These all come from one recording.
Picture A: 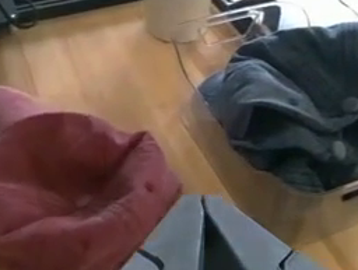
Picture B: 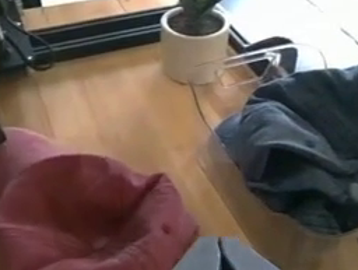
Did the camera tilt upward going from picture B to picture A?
No
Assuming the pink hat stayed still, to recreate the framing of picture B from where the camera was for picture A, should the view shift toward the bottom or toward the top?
Toward the top
